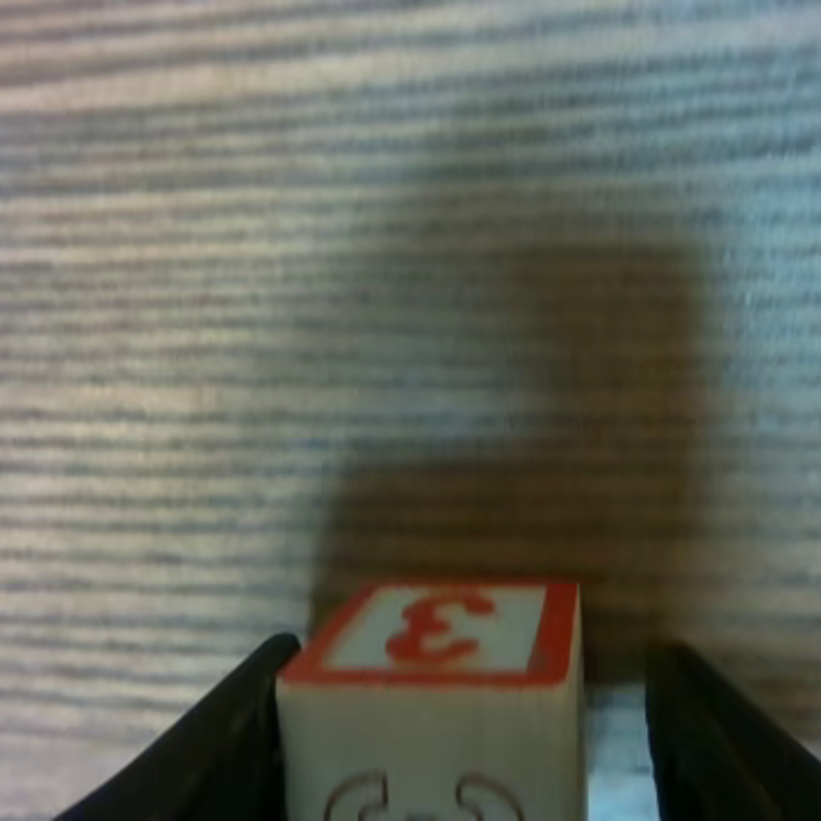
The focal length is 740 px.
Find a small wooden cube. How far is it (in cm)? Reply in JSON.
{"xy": [429, 687], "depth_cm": 7.1}
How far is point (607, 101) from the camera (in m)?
0.093
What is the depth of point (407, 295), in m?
0.099
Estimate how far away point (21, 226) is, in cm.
10.6
